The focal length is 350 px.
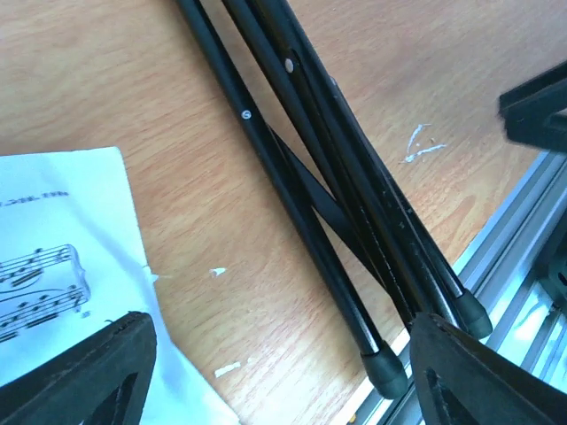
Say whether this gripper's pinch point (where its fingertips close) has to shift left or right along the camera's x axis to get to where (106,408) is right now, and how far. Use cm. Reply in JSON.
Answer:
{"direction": "left", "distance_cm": 4.2}

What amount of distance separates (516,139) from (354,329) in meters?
0.118

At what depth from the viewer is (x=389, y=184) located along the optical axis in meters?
0.163

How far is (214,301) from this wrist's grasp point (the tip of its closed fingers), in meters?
0.082

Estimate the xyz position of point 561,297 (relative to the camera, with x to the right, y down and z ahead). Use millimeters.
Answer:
(205, 64, 251)

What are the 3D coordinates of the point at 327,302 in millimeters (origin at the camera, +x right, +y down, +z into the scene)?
(26, 51, 192)

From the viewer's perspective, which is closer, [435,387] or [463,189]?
[435,387]

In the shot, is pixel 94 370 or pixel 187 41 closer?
pixel 94 370

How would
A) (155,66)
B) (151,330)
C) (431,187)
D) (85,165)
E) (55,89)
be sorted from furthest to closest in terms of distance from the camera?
1. (431,187)
2. (155,66)
3. (55,89)
4. (85,165)
5. (151,330)

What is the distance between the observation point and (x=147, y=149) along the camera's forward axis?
177 millimetres

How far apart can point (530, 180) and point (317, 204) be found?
8.68 inches

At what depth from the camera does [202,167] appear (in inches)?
7.28

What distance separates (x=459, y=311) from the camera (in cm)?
16.4

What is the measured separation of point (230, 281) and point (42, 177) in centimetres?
9.3

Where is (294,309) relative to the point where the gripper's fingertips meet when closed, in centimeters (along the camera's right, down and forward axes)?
(0.7, 1.9, 8.8)

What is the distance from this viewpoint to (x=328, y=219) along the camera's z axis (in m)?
0.186

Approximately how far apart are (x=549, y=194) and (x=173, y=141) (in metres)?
0.316

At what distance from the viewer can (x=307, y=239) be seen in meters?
0.187

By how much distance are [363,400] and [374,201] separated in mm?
114

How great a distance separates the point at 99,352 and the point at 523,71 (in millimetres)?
407

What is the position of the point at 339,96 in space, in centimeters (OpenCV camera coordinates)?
(2.8, -5.5, 16.6)

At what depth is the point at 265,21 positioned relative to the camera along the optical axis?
0.173 m

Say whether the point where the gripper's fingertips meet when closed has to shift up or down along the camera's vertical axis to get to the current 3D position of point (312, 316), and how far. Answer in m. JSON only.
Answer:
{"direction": "down", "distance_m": 0.023}

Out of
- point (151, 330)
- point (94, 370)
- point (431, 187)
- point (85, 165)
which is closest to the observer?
point (94, 370)

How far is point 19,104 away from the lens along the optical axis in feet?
0.523

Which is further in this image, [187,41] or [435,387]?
[187,41]

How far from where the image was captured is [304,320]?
7.24 inches
